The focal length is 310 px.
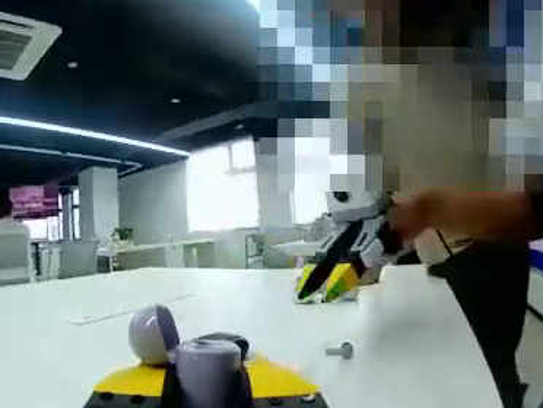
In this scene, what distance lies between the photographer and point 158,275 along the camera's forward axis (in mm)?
1011

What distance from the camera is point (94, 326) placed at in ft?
1.358

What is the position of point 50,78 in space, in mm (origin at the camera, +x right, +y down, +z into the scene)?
(-2199, -1367, 2380)

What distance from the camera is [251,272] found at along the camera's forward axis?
3.357ft

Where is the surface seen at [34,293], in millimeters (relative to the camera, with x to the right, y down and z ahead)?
(-641, 247, 633)

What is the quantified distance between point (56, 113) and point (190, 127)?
6.880ft

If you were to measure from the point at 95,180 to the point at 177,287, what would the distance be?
18.999 feet

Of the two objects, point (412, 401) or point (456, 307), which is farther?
point (456, 307)

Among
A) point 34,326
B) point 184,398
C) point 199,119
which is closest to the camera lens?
point 184,398

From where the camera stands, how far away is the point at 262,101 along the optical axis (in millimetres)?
4213

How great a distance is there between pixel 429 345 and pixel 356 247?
153 millimetres

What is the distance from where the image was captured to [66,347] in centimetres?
31.1

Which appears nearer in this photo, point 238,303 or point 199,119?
point 238,303

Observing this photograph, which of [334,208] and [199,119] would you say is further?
[199,119]

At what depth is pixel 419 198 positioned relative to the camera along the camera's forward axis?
39.2 centimetres

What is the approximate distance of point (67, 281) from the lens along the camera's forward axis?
0.854 meters

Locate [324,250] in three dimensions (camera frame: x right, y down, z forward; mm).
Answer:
(69, 59, 388)

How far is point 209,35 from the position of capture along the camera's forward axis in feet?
8.404

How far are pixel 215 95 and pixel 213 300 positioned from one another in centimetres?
362.7

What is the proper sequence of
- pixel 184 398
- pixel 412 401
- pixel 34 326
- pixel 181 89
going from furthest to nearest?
pixel 181 89 → pixel 34 326 → pixel 412 401 → pixel 184 398

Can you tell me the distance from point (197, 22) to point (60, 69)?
1466mm

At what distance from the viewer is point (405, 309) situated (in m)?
0.461

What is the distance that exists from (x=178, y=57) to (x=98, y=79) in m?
0.925
